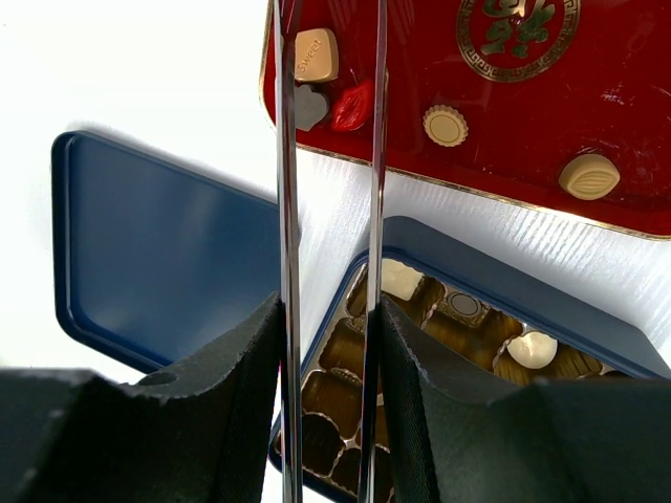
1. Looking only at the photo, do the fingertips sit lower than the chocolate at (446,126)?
Yes.
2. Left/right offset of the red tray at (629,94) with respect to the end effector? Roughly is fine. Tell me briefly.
Maybe 14 cm right.
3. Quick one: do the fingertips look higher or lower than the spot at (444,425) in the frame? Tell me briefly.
In the frame, the fingertips appear higher than the spot at (444,425).
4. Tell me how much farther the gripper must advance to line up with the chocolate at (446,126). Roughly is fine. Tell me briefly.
Estimated 10 cm.
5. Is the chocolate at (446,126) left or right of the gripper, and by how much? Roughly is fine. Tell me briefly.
Roughly 6 cm right for the chocolate at (446,126).
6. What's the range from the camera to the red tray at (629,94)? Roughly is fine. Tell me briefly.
It's 19 cm away.
